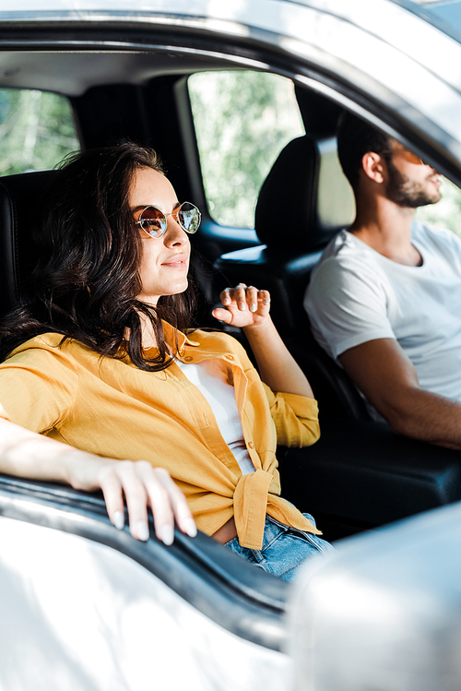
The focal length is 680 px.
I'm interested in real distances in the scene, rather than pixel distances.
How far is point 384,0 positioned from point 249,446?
3.23ft

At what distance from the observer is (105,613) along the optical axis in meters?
0.85

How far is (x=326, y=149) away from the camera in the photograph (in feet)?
7.98

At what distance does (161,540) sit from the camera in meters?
0.85

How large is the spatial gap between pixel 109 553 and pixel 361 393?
4.71 feet

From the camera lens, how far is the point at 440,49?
2.61ft

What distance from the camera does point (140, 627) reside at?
82 cm

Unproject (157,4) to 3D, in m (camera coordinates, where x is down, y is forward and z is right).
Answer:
(-0.44, 0.88, -0.09)

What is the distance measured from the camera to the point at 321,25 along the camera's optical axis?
0.80 m

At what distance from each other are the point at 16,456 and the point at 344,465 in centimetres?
95

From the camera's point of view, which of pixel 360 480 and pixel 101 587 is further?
pixel 360 480

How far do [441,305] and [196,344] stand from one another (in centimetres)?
93

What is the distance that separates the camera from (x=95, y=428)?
137cm

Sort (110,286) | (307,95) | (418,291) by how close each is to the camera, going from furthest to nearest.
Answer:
(307,95) > (418,291) > (110,286)

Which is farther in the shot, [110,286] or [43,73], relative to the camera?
[43,73]

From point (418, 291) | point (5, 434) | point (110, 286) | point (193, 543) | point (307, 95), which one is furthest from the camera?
point (307, 95)

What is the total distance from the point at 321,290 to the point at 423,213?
17.0 ft

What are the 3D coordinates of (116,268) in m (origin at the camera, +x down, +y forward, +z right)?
(-0.17, 1.52, -0.26)

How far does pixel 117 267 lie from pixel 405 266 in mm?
1088

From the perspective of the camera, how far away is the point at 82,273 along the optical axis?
153 centimetres

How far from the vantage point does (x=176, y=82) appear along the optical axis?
3031mm

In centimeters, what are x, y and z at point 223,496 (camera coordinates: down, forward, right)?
(32, 143, -1)

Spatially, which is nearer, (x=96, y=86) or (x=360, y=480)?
(x=360, y=480)
